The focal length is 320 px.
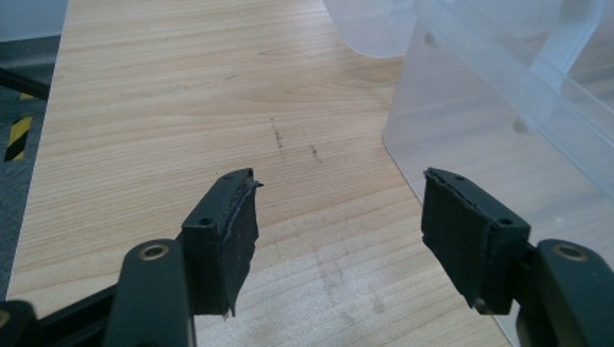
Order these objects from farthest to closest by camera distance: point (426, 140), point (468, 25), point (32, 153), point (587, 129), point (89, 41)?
1. point (32, 153)
2. point (89, 41)
3. point (426, 140)
4. point (468, 25)
5. point (587, 129)

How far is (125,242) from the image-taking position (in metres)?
0.167

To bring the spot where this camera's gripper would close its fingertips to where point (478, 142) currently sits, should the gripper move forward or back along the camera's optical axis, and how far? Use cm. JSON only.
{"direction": "forward", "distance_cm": 2.4}

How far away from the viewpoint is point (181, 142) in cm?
20.9

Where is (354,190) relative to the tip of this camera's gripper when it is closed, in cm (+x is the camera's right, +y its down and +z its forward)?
(1.9, 0.3, 7.9)

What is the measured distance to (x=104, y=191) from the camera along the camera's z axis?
7.26 inches

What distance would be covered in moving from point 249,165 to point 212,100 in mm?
70

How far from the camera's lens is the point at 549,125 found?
101 mm

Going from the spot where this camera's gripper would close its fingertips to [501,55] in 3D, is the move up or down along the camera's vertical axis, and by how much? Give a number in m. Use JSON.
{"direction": "up", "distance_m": 0.049}

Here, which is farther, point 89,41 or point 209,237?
point 89,41

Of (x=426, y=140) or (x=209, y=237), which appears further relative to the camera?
(x=426, y=140)

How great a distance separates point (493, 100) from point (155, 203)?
0.582 ft

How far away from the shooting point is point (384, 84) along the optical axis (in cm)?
25.5

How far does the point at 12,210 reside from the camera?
0.814 meters

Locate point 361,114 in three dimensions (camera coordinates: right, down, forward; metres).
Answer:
(0.040, -0.043, 0.232)

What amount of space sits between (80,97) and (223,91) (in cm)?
10.4

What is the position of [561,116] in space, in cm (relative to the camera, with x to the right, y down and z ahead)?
(7.9, -1.8, 9.7)

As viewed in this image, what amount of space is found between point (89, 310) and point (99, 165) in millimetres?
163

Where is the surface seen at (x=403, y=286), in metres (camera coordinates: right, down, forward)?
(0.049, 0.058, 0.159)

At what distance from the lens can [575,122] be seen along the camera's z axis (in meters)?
0.093

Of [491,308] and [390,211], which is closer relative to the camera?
[491,308]

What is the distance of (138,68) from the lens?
0.253 m

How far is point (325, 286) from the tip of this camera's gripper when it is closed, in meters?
0.067

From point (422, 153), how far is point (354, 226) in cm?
5.6

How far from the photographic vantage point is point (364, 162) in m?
0.206

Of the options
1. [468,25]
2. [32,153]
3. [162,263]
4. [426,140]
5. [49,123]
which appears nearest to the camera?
[162,263]

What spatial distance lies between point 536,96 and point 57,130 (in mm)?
267
